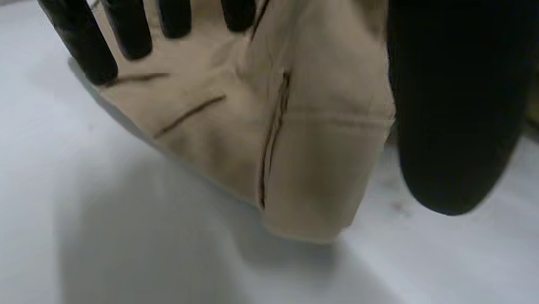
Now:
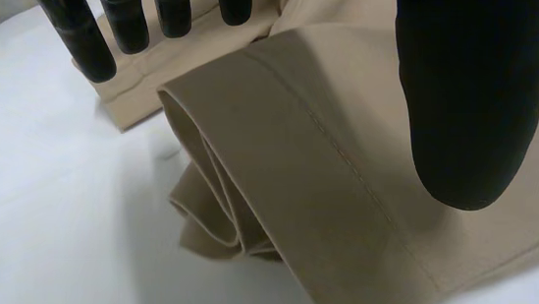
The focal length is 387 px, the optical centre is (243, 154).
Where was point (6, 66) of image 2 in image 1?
out of view
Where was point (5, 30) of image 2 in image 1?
out of view
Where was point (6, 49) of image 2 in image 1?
out of view
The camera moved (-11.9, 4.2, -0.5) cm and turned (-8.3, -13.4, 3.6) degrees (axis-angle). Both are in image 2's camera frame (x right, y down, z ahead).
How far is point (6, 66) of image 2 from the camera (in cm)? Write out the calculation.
In image 1: out of view, so can't triangulate
Depth ≈ 50.2 cm
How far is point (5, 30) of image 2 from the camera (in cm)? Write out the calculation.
In image 1: out of view, so can't triangulate
Depth ≈ 61.7 cm
